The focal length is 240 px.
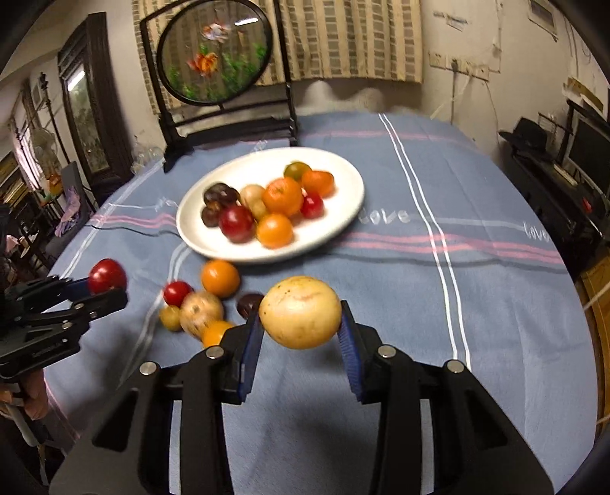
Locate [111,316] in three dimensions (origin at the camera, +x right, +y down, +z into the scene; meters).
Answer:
(-0.245, 0.087, 0.219)

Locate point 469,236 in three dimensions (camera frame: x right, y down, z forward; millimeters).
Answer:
(199, -15, 227)

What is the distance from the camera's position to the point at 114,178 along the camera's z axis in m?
1.206

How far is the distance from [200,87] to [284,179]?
0.424 m

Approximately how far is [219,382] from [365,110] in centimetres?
121.0

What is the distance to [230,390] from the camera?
0.062 meters

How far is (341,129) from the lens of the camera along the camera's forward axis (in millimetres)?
501

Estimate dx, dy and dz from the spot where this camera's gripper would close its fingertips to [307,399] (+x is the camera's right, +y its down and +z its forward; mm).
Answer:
(3, 77, 21)

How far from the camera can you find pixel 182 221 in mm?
285

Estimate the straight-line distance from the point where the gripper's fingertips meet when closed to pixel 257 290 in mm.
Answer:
110

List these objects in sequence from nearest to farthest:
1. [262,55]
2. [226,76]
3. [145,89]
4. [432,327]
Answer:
[432,327]
[262,55]
[226,76]
[145,89]

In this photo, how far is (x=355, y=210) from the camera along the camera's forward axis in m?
0.249

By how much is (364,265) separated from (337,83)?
104.6cm

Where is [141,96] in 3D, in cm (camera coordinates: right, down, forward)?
(-103.5, -98.1, 100.5)

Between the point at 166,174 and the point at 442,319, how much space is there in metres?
0.622

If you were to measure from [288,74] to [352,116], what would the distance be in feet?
0.749

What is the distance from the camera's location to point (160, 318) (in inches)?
7.85

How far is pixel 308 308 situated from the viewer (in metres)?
0.098

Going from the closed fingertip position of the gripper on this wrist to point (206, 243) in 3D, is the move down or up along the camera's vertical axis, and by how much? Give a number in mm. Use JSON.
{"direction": "up", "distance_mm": 42}

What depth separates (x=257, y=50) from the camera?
0.369 meters

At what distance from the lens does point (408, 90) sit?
0.837m

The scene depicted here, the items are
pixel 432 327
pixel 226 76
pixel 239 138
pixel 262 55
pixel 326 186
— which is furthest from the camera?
pixel 239 138

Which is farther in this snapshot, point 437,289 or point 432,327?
point 437,289

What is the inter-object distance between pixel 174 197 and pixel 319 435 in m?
0.421

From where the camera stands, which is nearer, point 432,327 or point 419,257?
point 432,327

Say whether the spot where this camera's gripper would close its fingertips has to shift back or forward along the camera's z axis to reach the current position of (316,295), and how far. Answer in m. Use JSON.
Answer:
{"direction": "back", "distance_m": 0.029}

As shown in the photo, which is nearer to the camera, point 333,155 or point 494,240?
point 494,240
